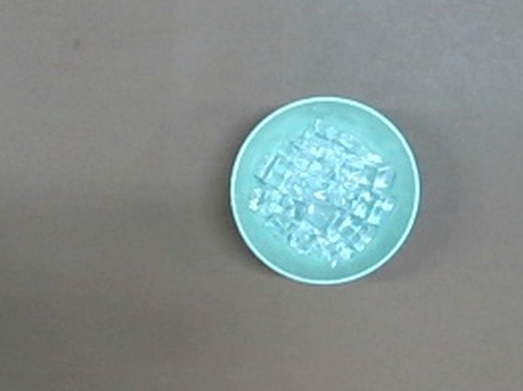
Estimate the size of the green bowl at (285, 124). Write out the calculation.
True span ≈ 13.9 cm
Edge pixels: (231, 190), (418, 190)
Span in pixels = 418 - 231 = 187 px
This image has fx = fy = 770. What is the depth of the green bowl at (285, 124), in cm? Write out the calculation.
Distance = focal length · true span / span in pixels = 770 · 13.9 / 187 = 57.2 cm
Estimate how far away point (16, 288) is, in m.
0.624
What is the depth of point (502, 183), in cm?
60.5
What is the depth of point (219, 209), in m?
0.611
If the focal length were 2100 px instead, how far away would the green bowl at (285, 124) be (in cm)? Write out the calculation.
Distance = focal length · true span / span in pixels = 2100 · 13.9 / 187 = 156.1 cm
